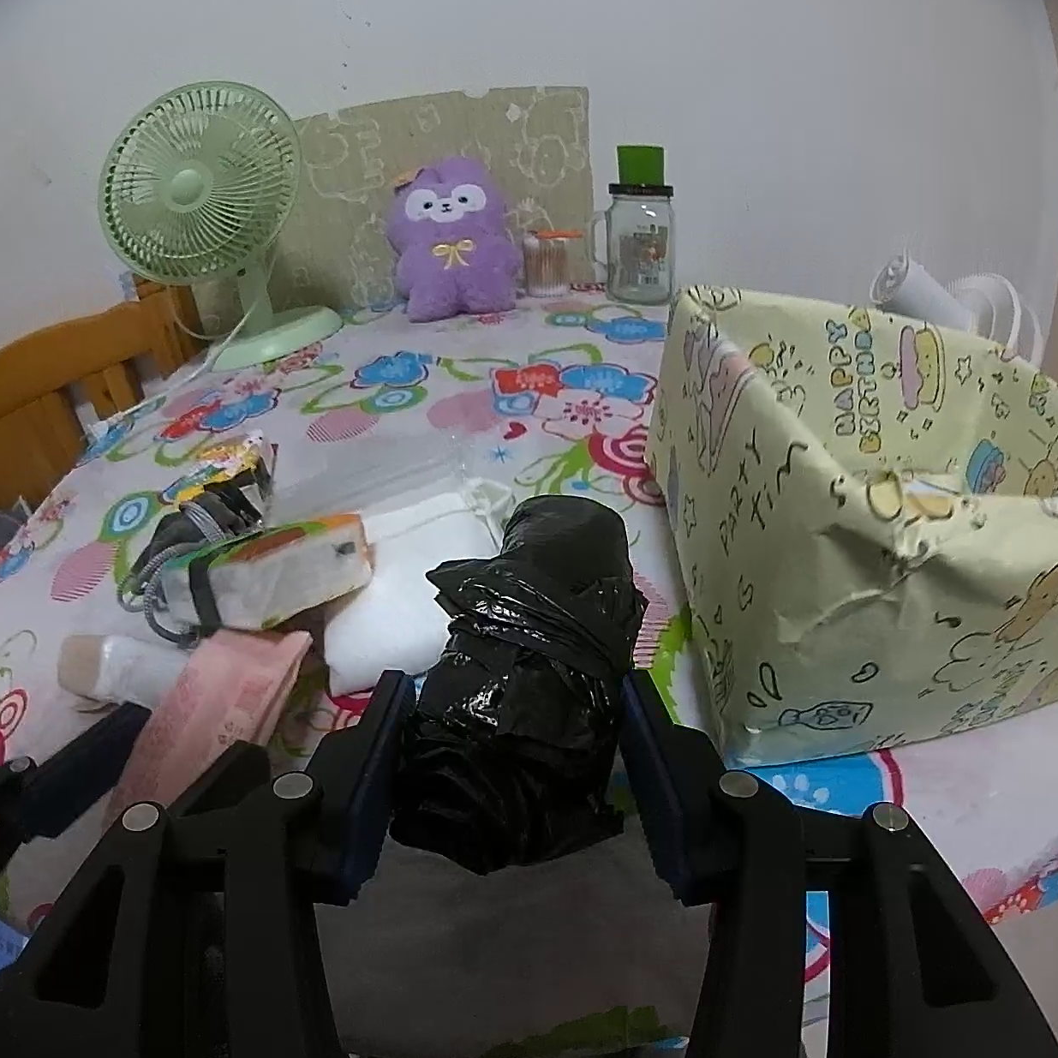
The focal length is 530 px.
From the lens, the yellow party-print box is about 2.8 inches away.
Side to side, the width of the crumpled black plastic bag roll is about 1.6 inches.
